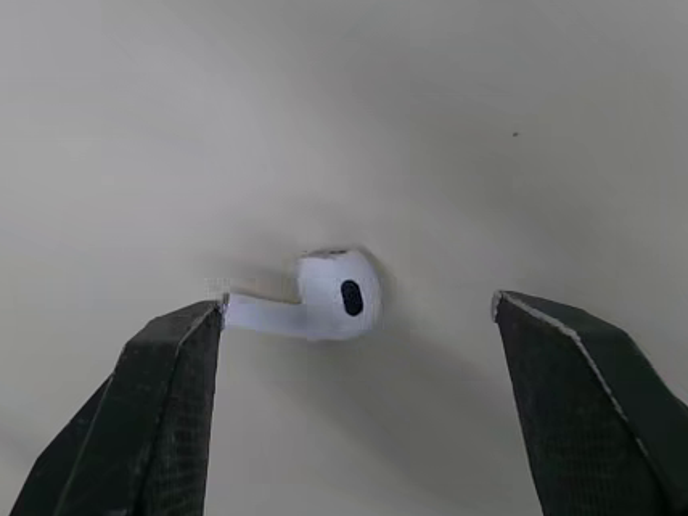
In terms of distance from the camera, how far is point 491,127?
11.4 cm

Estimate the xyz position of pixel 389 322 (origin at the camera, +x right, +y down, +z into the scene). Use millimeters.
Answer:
(9, 12, 121)

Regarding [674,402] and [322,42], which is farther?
[322,42]

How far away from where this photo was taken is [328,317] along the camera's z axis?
0.392 feet

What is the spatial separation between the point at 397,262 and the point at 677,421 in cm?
6.1

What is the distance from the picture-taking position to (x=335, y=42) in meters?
0.112

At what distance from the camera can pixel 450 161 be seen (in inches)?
4.53

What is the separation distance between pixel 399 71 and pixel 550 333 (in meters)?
0.054

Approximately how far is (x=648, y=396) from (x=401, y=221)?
58 mm

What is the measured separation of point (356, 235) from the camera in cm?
11.9

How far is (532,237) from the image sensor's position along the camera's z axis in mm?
116

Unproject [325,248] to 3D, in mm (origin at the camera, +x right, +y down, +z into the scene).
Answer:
(-4, -2, 120)

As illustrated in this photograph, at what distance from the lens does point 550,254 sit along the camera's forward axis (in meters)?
0.116

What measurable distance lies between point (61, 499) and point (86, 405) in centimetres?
1.1

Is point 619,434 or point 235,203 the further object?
point 235,203

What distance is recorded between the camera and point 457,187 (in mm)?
116

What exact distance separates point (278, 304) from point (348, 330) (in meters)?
0.014

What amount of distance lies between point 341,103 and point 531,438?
65mm

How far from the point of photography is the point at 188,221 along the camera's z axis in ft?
0.404

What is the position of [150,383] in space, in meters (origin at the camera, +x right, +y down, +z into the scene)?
(-0.022, 0.014, 0.070)

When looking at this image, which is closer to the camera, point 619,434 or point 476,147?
point 619,434
